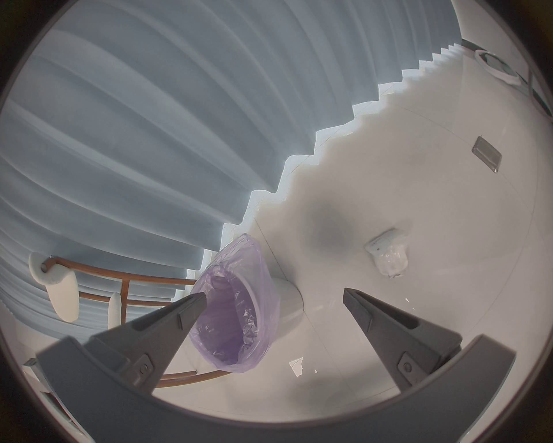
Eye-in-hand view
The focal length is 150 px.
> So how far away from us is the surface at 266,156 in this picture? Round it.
Estimated at 50 cm.
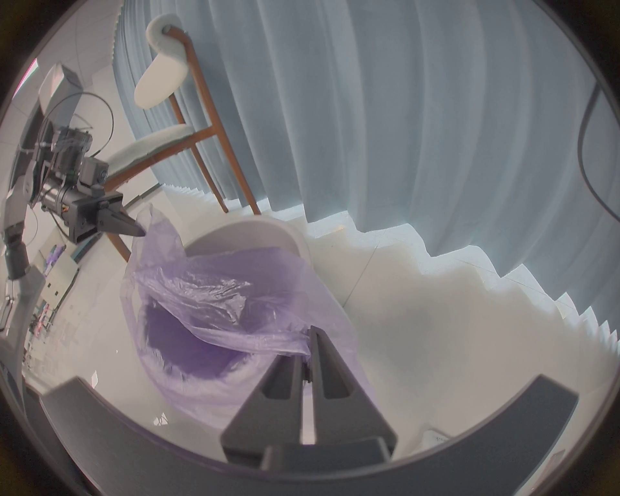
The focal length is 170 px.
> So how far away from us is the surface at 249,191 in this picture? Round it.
Estimated at 53 cm.
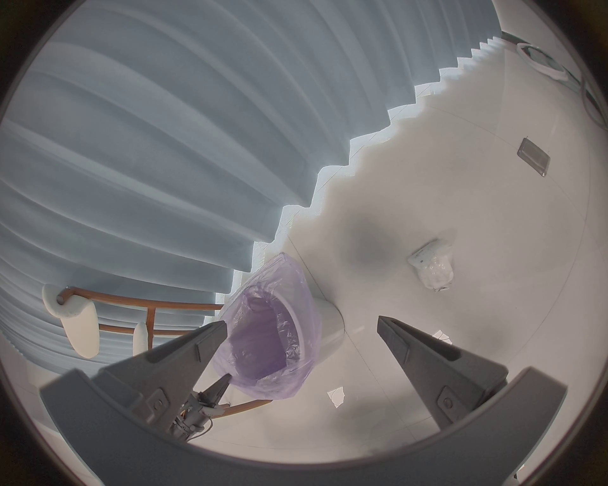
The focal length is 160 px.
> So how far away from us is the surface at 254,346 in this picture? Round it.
Estimated at 37 cm.
